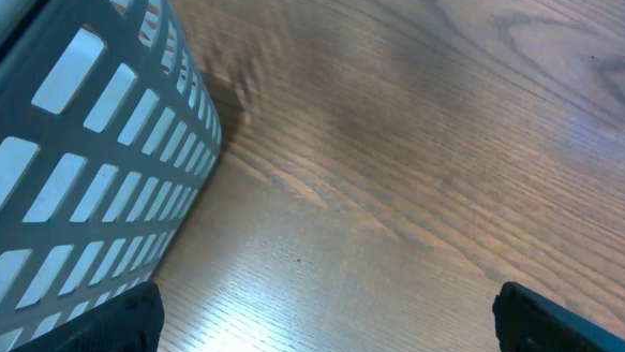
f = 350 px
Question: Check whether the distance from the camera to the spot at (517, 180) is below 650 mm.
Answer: Yep.

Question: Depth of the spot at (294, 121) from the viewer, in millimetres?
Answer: 346 mm.

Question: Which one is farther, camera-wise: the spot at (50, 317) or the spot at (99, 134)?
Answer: The spot at (50, 317).

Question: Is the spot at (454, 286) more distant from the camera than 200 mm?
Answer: Yep.

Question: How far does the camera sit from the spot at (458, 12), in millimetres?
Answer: 363 mm.

